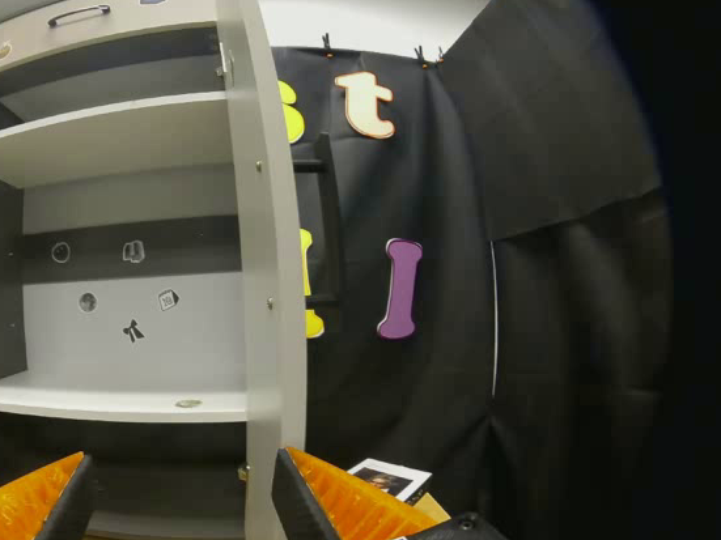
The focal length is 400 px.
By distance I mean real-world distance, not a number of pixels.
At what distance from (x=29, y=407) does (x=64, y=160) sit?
50.3 centimetres

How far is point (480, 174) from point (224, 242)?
2.741ft

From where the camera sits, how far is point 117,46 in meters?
0.460

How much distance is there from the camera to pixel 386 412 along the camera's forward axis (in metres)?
1.005

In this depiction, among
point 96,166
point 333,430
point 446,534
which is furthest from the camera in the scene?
point 333,430

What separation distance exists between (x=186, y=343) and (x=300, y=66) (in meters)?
0.940

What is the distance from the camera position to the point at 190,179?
2.353ft

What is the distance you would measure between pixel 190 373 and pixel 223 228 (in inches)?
12.94

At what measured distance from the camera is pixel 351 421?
972 mm

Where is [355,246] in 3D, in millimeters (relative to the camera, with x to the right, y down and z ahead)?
(-11, -65, 999)

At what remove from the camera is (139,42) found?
0.468 metres

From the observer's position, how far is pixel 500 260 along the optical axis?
1.104m

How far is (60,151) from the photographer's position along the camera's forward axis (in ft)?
1.646

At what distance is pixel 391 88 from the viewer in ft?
3.607

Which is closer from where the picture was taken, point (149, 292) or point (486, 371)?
point (149, 292)

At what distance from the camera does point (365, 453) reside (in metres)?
0.985

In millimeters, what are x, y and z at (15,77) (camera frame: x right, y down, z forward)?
(-536, -450, 425)

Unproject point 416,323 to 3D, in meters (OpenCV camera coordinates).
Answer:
(0.158, 0.150, 1.039)

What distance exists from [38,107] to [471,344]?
125.3 centimetres

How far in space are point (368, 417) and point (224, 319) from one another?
0.520m

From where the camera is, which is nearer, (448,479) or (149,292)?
(149,292)

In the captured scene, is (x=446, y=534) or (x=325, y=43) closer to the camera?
(x=446, y=534)

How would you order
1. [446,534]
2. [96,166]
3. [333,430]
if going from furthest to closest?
[333,430] > [96,166] > [446,534]
